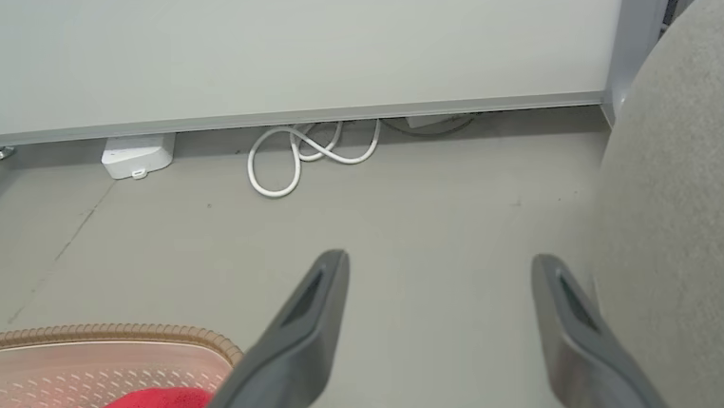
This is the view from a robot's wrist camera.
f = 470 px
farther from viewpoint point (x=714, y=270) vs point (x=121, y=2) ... point (x=121, y=2)
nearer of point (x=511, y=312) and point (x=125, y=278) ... point (x=511, y=312)
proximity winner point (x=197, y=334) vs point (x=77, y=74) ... point (x=197, y=334)
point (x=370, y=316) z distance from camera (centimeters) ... 50
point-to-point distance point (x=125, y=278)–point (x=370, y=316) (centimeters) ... 32
